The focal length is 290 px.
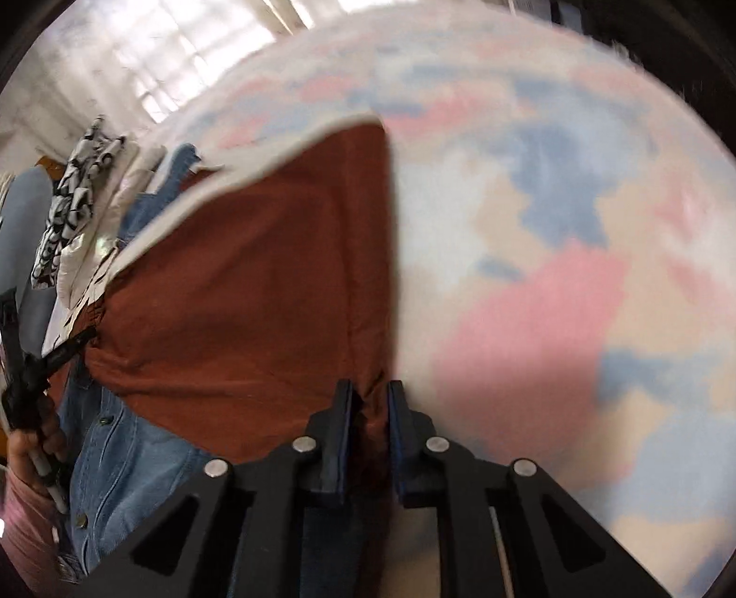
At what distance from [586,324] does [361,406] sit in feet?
0.333

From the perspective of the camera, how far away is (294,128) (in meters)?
0.258

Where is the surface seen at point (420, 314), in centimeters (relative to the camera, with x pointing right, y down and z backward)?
(2.3, 0.7, -12.6)

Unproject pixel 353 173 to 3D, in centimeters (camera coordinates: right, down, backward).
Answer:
(-0.9, -7.6, -16.4)

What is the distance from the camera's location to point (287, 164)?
0.618 ft

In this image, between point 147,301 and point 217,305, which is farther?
point 147,301

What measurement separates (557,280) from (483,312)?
3.9cm

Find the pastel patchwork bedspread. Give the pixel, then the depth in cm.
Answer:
[556,272], 11.0 cm

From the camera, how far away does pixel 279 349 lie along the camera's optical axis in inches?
5.39

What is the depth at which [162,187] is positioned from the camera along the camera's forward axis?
29.7cm

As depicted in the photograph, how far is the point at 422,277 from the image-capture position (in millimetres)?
134

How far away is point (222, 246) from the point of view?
0.580ft

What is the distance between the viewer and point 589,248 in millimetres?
108

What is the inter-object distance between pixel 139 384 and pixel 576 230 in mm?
285

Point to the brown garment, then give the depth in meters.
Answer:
(255,291), 0.151 meters

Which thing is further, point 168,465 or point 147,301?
point 147,301

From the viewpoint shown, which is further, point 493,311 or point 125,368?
point 125,368

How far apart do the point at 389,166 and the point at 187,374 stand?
0.184 meters

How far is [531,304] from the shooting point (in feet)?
0.358

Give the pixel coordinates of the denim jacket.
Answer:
[109,461]
